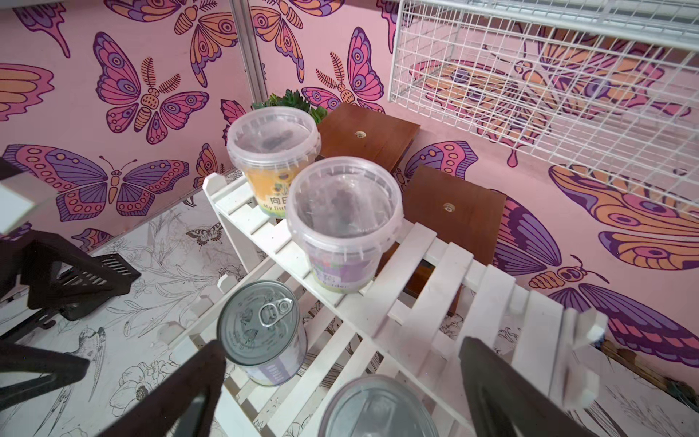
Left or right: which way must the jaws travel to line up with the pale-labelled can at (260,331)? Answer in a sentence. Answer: Relative to the end effector, the pale-labelled can at (260,331) falls on the left.
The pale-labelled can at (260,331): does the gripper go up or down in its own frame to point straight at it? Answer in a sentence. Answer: In the gripper's own frame, pointing straight at the pale-labelled can at (260,331) requires the gripper to move down.
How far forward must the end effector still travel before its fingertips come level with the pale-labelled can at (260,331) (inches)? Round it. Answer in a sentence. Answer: In the pointing direction, the distance still to close between the jaws and the pale-labelled can at (260,331) is 4 in.
